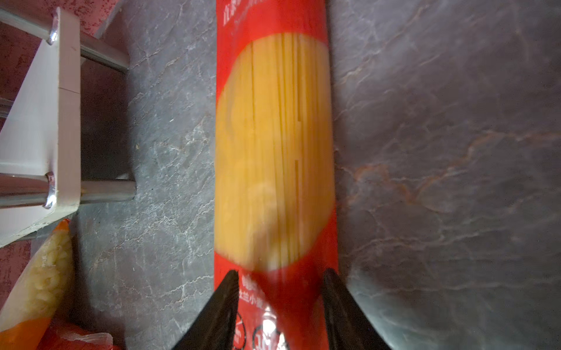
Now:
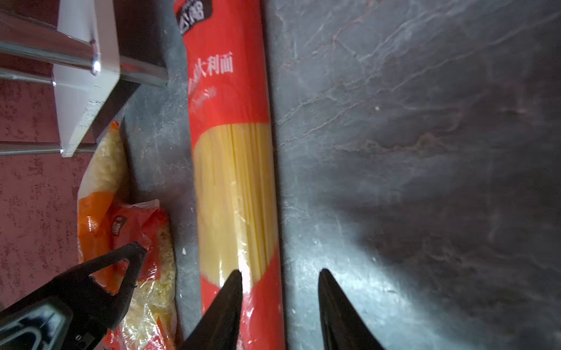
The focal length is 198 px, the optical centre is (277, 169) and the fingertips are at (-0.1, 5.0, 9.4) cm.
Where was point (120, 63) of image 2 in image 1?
[81, 190]
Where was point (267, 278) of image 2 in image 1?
out of view
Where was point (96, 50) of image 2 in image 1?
[53, 184]
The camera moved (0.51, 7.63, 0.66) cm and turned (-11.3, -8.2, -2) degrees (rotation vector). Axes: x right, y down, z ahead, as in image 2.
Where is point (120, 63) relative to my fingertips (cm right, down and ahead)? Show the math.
Same point in image 1: (81, 190)
Lens distortion: small, but non-square pixels can throw off triangulation
Depth by eye ≈ 20.2 cm
Right of the camera ≈ -16.0 cm
Down from the camera ≈ -10.3 cm
Offset = (right, down, depth) - fingertips = (-16.0, -10.3, 20.2) - (-0.1, 5.0, 9.4) = (-15.9, -15.3, 10.8) cm
Between the fingers? no
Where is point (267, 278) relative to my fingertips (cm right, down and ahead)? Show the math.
Same point in image 1: out of view, so can't triangulate
Depth by eye ≈ 13.0 cm
Right of the camera ≈ -0.6 cm
Down from the camera ≈ 6.7 cm
Offset = (right, down, depth) - fingertips = (-0.6, 6.7, 13.0) - (-0.1, 5.0, 9.4) = (-0.5, 1.7, 3.6) cm
Between the fingers? no
